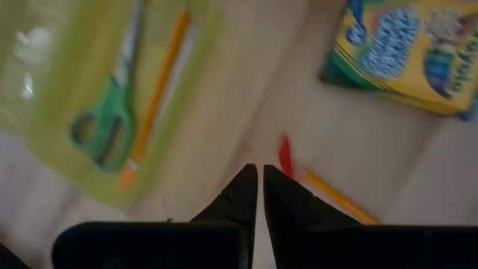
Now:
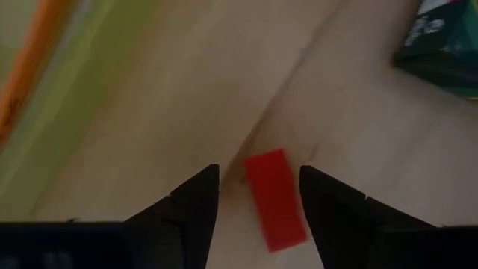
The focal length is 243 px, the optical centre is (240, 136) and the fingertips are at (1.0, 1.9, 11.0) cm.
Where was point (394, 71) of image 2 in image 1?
[322, 83]
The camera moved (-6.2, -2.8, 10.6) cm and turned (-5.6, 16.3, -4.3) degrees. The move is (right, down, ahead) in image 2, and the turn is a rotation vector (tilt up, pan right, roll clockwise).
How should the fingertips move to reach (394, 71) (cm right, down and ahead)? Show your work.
Match in image 1: (322, 83)
Lens distortion: small
With the camera's turn undone = (322, 83) rotated by (5.6, -16.3, 4.3) degrees = (255, 65)
Parallax in x = 255 - 394 = -139 px
Pixels from centre = 255 - 240 = 15 px
Depth = (focal length * move right - pixels from centre * move ahead) / parallax = (243 * (-6.2) - 15 * 10.6) / (-139) = (-1506.6 - 159) / (-139) = -1665.6 / (-139) = 12.0 cm
Right of the camera = (x - centre x) * depth / focal length = (394 - 240) * 12.0 / 243 = 7.6 cm
Down from the camera = (y - centre y) * depth / focal length = (71 - 136) * 12.0 / 243 = -3.2 cm
Offset = (right, down, depth) - fingertips = (7.6, -3.2, 12.0) - (1.0, 1.9, 11.0) = (6.6, -5.1, 1.0) cm
Between the fingers? no
